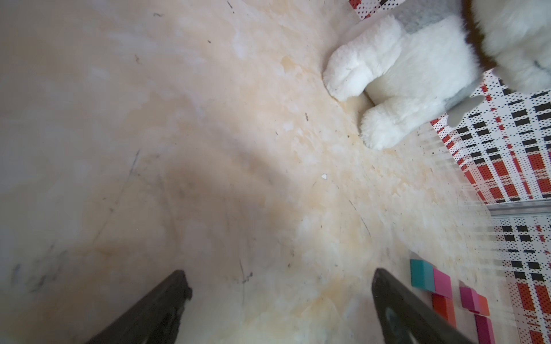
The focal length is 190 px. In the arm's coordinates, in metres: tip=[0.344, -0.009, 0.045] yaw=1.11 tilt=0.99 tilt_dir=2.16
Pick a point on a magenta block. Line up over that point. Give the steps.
Magenta block: pixel (469, 296)
Going straight down, the gripper lands at: (244, 271)
Offset right in the image ≈ 0.411 m
Offset up in the image ≈ -0.066 m
Image right, in the arm's axes = (cos(yaw), sin(yaw)) = (cos(1.11), sin(1.11)) = (0.445, 0.896)
Image up, in the arm's axes = (-sin(yaw), cos(yaw)) = (-0.896, 0.445)
Move = offset right · image right + offset up · image up = 0.411 · (0.445, 0.896) + (-0.066) · (-0.896, 0.445) = (0.242, 0.339) m
Goal = tip + move = (0.344, -0.009) + (0.242, 0.339) = (0.586, 0.330) m
Length of the move = √(0.242² + 0.339²) = 0.417 m
Already lined up (within 0.02 m)? 0.417 ≥ 0.02, so no
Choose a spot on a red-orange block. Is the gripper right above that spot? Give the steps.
Red-orange block: pixel (442, 304)
Going straight down, the gripper lands at: (244, 271)
Offset right in the image ≈ 0.286 m
Offset up in the image ≈ -0.057 m
Image right, in the arm's axes = (cos(yaw), sin(yaw)) = (cos(1.11), sin(1.11)) = (0.445, 0.896)
Image up, in the arm's axes = (-sin(yaw), cos(yaw)) = (-0.896, 0.445)
Move = offset right · image right + offset up · image up = 0.286 · (0.445, 0.896) + (-0.057) · (-0.896, 0.445) = (0.178, 0.231) m
Goal = tip + move = (0.344, -0.009) + (0.178, 0.231) = (0.522, 0.222) m
Length of the move = √(0.178² + 0.231²) = 0.292 m
Lined up (within 0.02 m)? 0.292 ≥ 0.02, so no
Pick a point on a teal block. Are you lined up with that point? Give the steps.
Teal block: pixel (422, 269)
Going straight down, the gripper lands at: (244, 271)
Offset right in the image ≈ 0.235 m
Offset up in the image ≈ -0.014 m
Image right, in the arm's axes = (cos(yaw), sin(yaw)) = (cos(1.11), sin(1.11)) = (0.445, 0.896)
Image up, in the arm's axes = (-sin(yaw), cos(yaw)) = (-0.896, 0.445)
Move = offset right · image right + offset up · image up = 0.235 · (0.445, 0.896) + (-0.014) · (-0.896, 0.445) = (0.117, 0.204) m
Goal = tip + move = (0.344, -0.009) + (0.117, 0.204) = (0.461, 0.195) m
Length of the move = √(0.117² + 0.204²) = 0.235 m
Lined up (within 0.02 m)? 0.235 ≥ 0.02, so no
